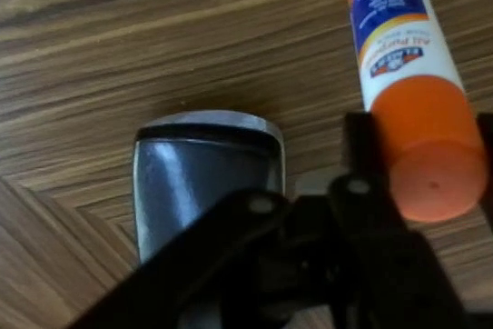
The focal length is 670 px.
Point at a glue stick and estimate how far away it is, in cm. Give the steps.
Pixel: (409, 78)
Opposite edges: (364, 102), (457, 73)
Size in the image = √((457 - 364)² + (102 - 73)²) = 97 px
Physical size ≈ 2.5 cm
Distance from the camera = focal length · physical size / size in the image = 670 · 2.5 / 97 = 17.3 cm
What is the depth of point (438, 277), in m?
0.09
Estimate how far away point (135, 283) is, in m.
0.10
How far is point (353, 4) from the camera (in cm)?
22.4
